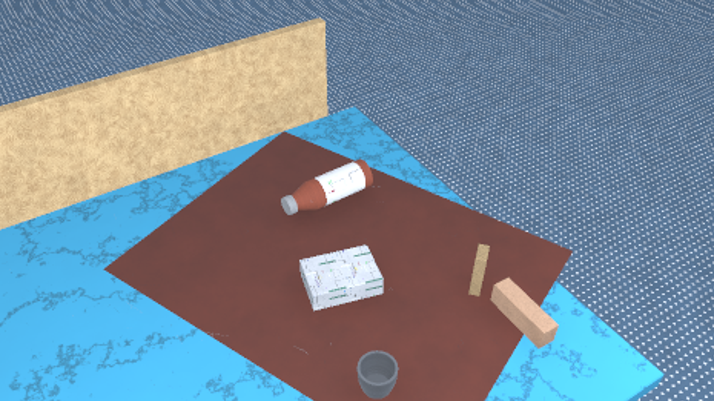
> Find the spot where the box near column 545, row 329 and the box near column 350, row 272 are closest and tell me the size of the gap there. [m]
0.15
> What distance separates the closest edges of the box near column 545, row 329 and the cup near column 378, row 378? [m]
0.19
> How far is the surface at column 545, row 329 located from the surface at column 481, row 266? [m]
0.12
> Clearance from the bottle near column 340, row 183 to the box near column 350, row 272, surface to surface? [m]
0.11
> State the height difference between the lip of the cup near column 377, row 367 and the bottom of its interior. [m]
0.04
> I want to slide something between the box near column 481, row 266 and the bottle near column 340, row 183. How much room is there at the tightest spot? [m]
0.24
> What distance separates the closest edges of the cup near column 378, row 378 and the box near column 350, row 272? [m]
0.11
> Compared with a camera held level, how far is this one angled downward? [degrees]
41
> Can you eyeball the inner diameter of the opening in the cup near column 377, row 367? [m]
0.04
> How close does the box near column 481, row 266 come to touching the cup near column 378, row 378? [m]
0.18
